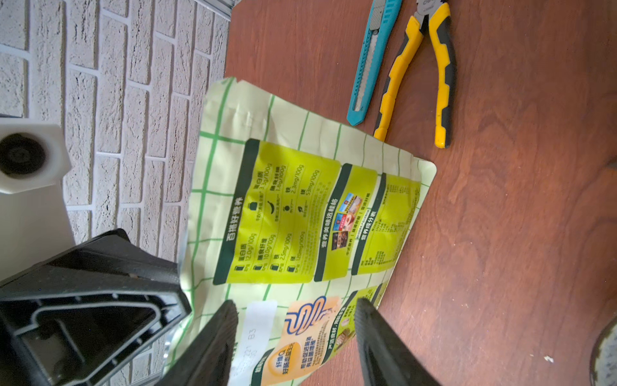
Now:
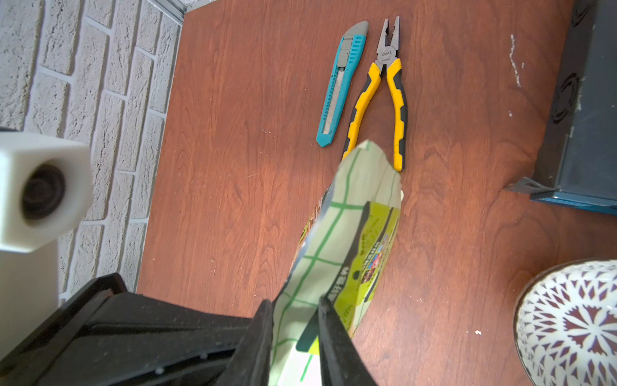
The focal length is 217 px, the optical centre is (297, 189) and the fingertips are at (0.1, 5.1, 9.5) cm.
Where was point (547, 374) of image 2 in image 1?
out of view
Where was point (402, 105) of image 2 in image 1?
[448, 64]
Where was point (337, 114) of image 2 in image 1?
[370, 87]
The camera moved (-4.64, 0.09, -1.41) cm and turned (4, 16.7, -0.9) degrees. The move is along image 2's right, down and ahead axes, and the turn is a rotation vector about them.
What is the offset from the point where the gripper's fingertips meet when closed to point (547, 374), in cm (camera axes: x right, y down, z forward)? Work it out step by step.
Match in image 1: out of view, so can't triangulate
Depth by eye ≈ 14.6 cm
Right of the camera ≈ 16.9 cm
Down from the camera ≈ 11.6 cm
Offset = (right, down, depth) − fingertips = (16.9, 11.6, 14.6) − (0.1, 5.1, 9.5) = (16.8, 6.5, 5.1) cm
Between the fingers? no
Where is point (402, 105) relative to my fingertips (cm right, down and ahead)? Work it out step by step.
Match in image 1: (448, 64)
Lens distortion: small
Corrected for the turn = (448, 64) rotated by (-4, -16.7, 0.9) degrees = (366, 100)
Shift in x = 366 − 402 = -36 px
Pixels from centre = 366 − 297 = 69 px
Depth = (focal length × move right − pixels from centre × move ahead) ÷ shift = (217 × (-4.64) − 69 × (-1.41)) ÷ (-36) = (-1006.88 − (-97.29)) ÷ (-36) = -909.59 ÷ (-36) = 25.3 cm
Right of the camera ≈ 12.4 cm
Down from the camera ≈ -9.2 cm
Offset = (right, down, depth) − fingertips = (12.4, -9.2, 25.3) − (0.1, 5.1, 9.5) = (12.3, -14.3, 15.8) cm
Between the fingers? no
